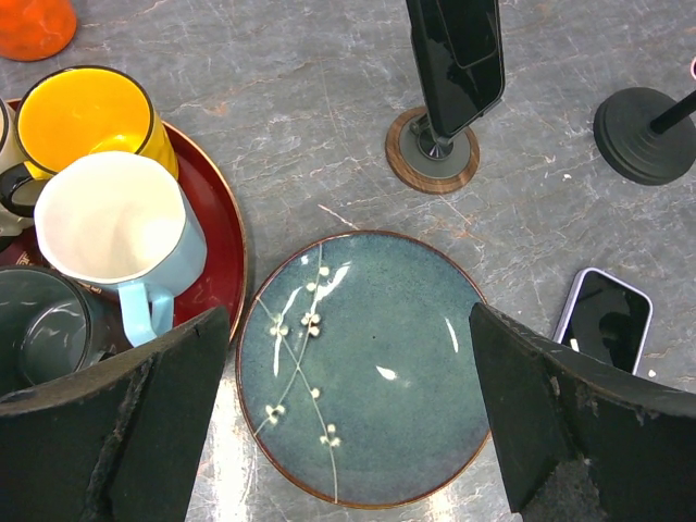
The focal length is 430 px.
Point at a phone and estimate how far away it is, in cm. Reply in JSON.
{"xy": [607, 314], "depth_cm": 38.6}
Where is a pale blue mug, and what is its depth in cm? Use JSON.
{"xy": [120, 228], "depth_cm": 24.5}
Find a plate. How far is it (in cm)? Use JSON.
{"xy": [361, 397], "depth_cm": 34.1}
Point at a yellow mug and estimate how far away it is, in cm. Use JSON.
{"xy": [85, 109], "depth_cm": 31.1}
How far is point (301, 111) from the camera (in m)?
0.411
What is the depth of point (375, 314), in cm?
36.0
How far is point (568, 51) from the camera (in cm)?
47.7
